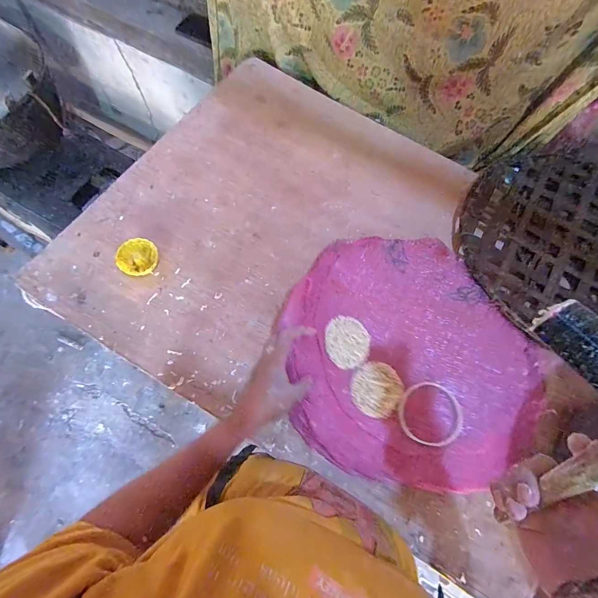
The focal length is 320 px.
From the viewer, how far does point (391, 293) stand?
0.542 m

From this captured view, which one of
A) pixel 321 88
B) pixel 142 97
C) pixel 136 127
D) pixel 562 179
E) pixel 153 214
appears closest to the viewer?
pixel 153 214

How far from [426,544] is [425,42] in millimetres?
819

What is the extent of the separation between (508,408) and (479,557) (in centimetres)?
20.8

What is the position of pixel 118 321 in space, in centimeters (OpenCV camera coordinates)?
(-28.7, 3.7, 51.5)

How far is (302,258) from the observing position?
565mm

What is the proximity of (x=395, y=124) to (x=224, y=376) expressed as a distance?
2.124 ft

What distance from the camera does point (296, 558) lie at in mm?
245

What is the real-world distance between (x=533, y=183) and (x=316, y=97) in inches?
18.76

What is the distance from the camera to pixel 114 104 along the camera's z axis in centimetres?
122.3

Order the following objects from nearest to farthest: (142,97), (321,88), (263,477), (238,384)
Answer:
1. (263,477)
2. (238,384)
3. (321,88)
4. (142,97)

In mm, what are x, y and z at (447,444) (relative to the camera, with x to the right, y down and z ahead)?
(216, 212, 454)

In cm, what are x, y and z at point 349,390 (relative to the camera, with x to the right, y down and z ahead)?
(7.7, 13.9, 47.4)

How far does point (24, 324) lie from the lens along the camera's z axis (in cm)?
147.2

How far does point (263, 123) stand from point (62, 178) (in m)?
0.821

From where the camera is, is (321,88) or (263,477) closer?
(263,477)

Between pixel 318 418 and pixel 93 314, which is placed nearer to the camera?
pixel 318 418

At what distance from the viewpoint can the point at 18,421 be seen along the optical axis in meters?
1.355

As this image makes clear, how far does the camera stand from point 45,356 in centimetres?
145.4

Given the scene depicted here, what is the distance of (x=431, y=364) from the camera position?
50.2 cm

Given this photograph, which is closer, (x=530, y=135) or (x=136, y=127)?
(x=530, y=135)

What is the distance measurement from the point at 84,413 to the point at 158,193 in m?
1.235

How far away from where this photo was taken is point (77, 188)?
3.589 ft
